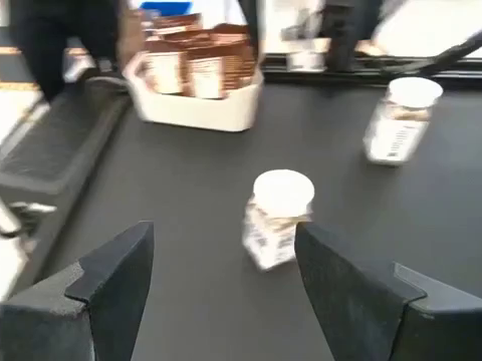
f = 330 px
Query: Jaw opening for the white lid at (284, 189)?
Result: 4.9 cm
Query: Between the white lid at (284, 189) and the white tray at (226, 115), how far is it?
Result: 22.4 cm
